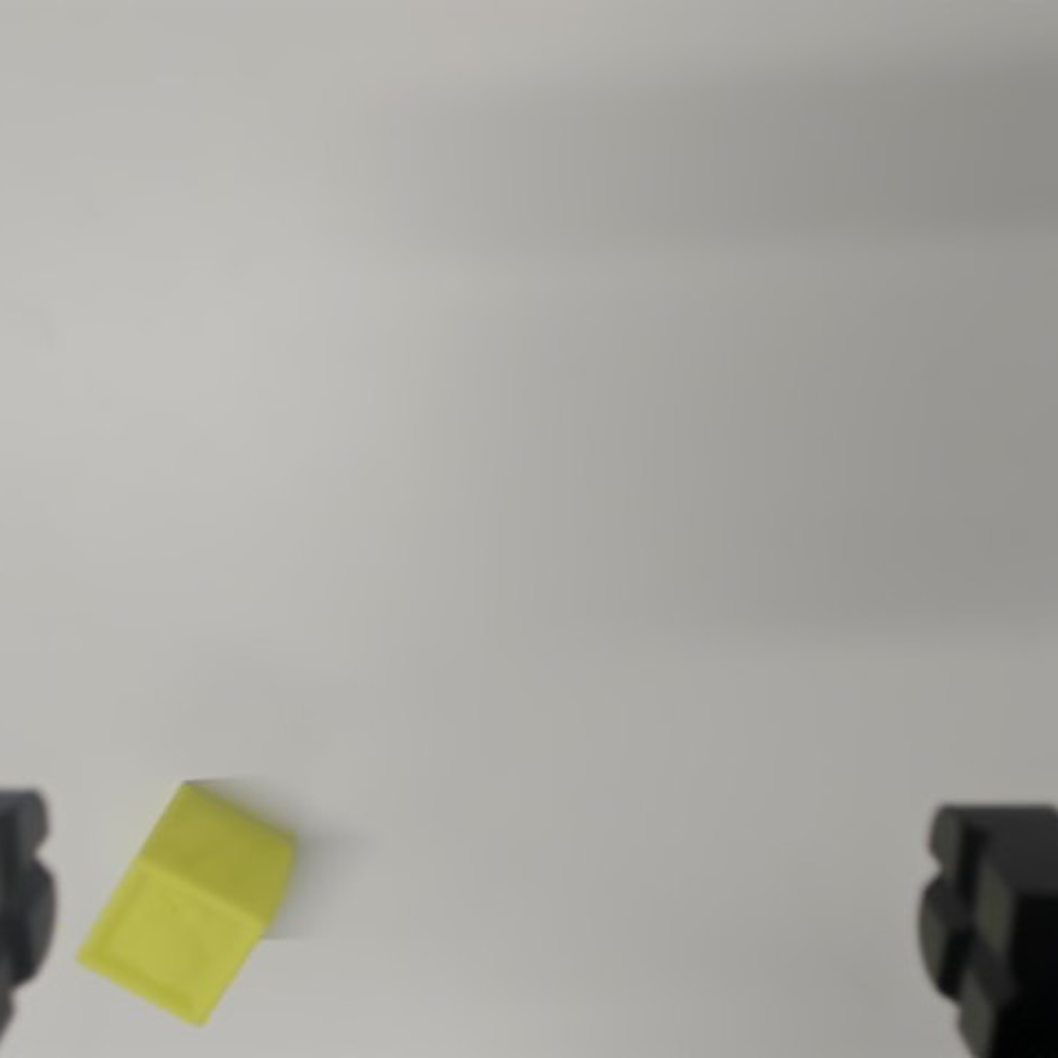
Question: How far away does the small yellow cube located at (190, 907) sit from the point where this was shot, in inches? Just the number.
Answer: 16.2

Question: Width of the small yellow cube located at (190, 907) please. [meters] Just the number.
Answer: 0.055

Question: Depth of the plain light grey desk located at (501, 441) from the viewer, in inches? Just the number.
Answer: 16.4

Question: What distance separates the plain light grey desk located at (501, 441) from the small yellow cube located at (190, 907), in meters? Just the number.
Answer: 0.206

